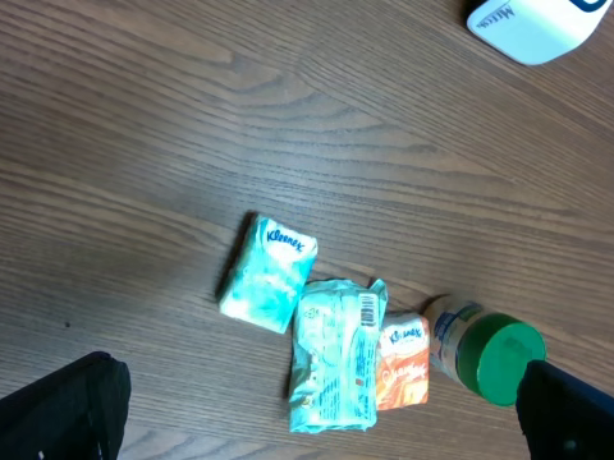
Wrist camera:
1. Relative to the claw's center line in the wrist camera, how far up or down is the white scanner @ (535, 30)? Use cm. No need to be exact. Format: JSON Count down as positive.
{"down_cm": -7}
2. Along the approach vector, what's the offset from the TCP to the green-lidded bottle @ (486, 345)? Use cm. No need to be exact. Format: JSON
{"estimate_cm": 16}
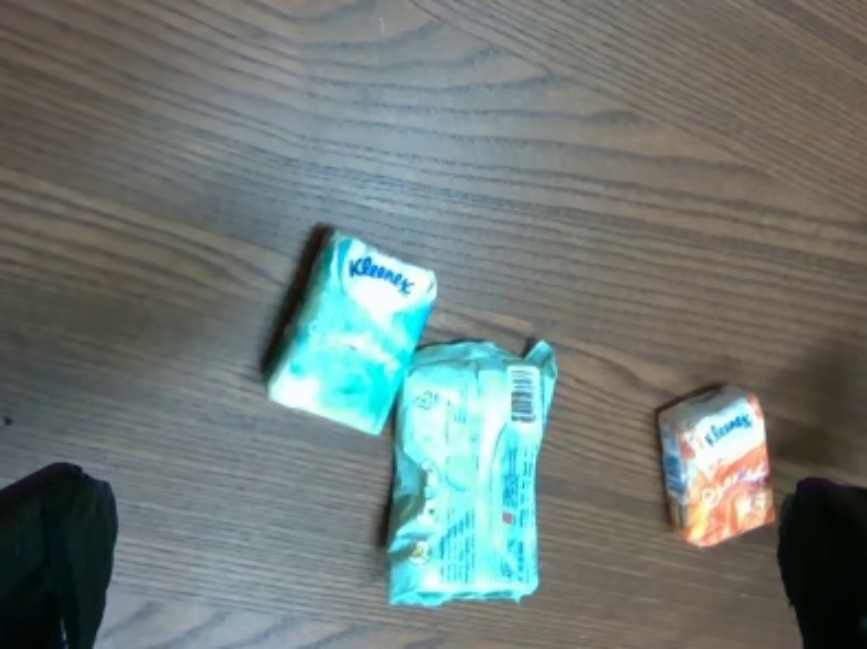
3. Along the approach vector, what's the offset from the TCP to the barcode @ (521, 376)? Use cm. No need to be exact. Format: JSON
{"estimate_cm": 20}
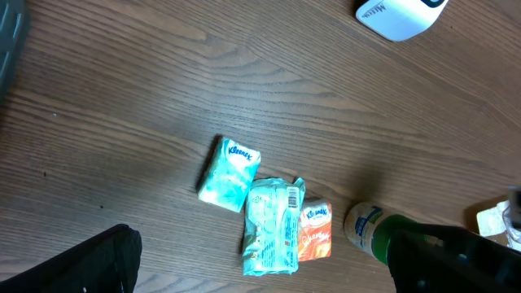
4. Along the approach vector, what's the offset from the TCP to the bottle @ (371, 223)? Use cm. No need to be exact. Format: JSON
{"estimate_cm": 18}
